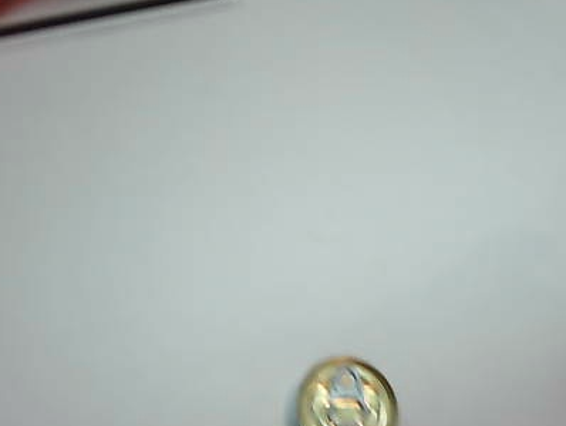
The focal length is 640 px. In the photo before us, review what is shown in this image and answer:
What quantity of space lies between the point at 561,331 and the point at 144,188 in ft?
0.973

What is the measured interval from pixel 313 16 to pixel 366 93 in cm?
9.7

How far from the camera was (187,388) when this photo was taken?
0.385 metres

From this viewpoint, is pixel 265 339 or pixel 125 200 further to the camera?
pixel 125 200

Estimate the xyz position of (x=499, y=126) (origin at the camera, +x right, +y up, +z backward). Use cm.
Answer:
(17.0, 6.8, -50.1)

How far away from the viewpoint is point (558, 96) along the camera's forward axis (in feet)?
1.702

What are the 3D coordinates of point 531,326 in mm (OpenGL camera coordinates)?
(160, -73, -409)

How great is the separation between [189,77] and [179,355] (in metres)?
0.231

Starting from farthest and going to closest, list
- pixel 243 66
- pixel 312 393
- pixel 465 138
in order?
1. pixel 243 66
2. pixel 465 138
3. pixel 312 393

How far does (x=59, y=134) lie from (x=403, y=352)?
0.962 ft

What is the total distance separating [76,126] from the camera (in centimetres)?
49.1

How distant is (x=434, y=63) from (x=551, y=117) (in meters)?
0.103

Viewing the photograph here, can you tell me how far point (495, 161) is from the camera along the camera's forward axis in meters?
0.481

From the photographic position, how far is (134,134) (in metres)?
0.488

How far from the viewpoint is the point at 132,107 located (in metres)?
0.502

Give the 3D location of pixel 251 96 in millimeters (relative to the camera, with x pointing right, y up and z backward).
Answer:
(-25, 92, -511)

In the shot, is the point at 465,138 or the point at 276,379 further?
the point at 465,138

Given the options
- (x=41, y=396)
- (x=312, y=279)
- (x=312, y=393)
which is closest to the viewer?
(x=312, y=393)

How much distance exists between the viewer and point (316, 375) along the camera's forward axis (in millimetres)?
313

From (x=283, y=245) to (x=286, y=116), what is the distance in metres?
0.116

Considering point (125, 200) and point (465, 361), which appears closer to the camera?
point (465, 361)

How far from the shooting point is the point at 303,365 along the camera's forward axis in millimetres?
394

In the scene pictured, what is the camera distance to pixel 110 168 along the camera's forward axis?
0.470m
